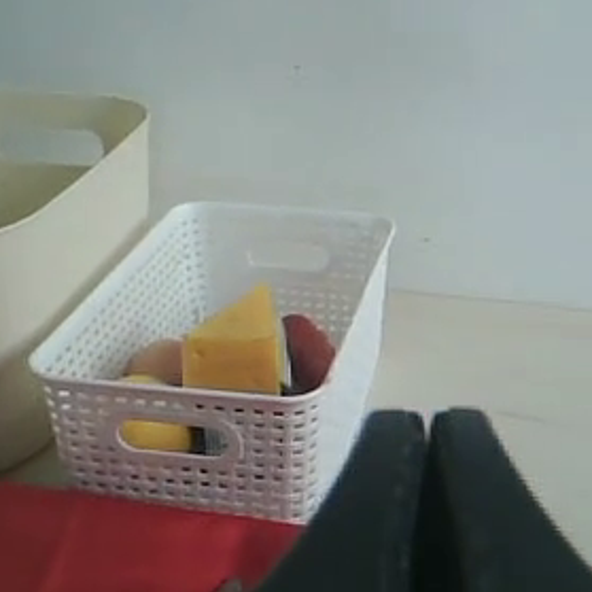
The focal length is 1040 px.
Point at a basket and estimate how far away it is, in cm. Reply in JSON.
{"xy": [281, 453], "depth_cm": 49.3}
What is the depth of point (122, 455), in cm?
50.7
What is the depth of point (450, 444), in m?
0.10
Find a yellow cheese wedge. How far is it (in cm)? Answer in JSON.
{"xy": [234, 351], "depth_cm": 53.0}
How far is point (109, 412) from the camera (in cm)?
49.5
